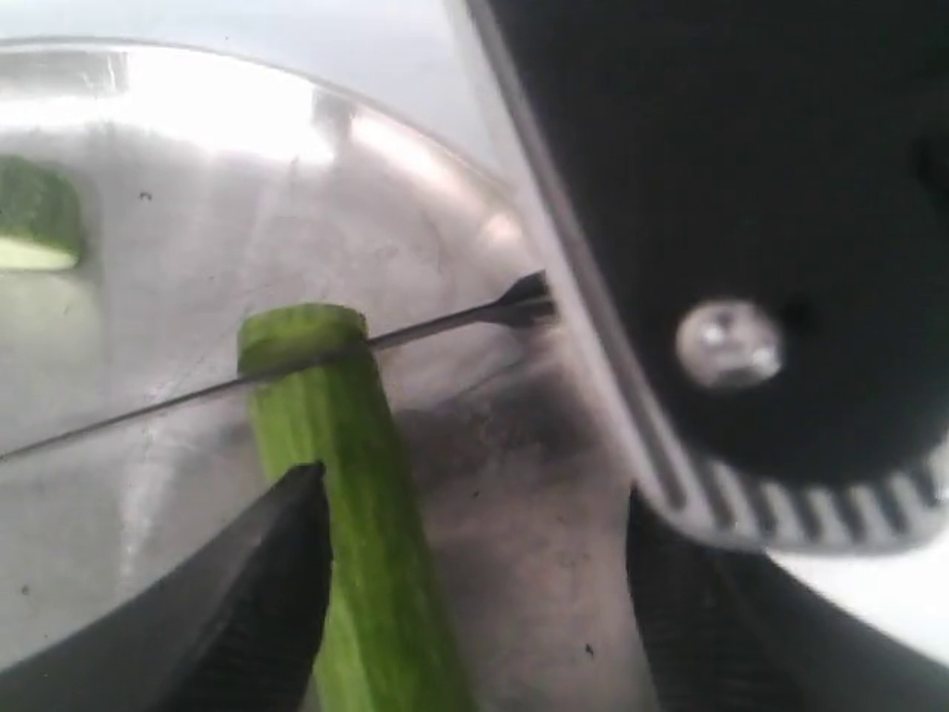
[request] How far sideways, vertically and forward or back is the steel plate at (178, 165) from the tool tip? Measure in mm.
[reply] Left by 75mm, up by 44mm, forward by 86mm
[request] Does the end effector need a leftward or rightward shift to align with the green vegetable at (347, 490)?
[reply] Left
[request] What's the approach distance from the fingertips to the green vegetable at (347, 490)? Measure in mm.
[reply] 9mm
